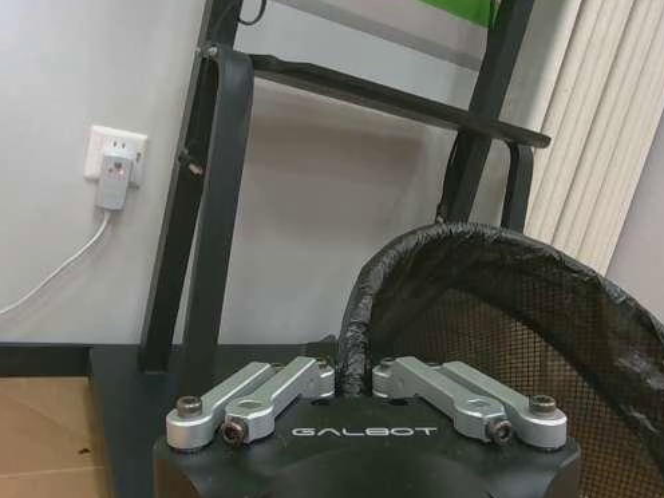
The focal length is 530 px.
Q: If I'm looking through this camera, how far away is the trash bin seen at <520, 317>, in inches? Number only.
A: 11.7
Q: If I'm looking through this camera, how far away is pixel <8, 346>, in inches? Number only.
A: 33.2
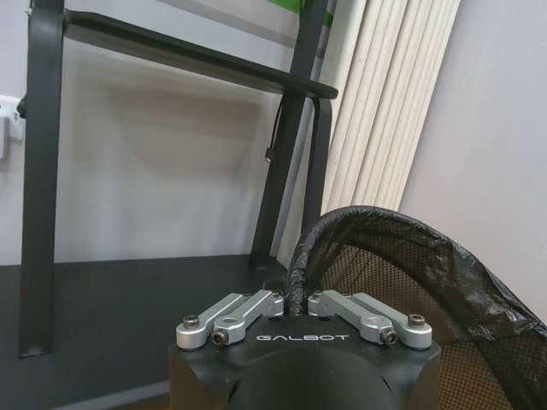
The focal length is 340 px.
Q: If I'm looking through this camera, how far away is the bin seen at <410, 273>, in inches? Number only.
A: 11.8
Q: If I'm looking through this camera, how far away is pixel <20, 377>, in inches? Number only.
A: 18.7
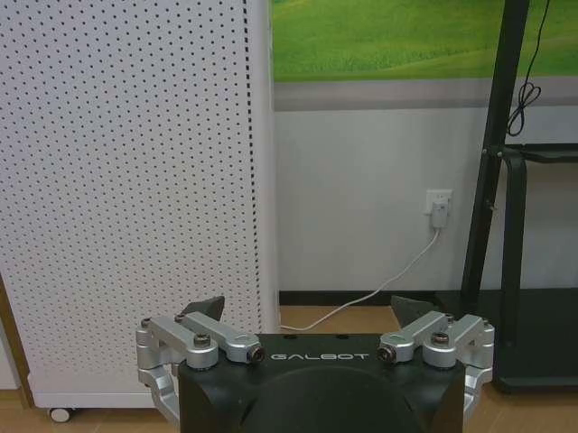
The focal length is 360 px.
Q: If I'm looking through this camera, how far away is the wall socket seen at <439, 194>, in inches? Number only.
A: 45.8
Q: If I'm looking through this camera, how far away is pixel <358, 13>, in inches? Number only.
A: 39.7
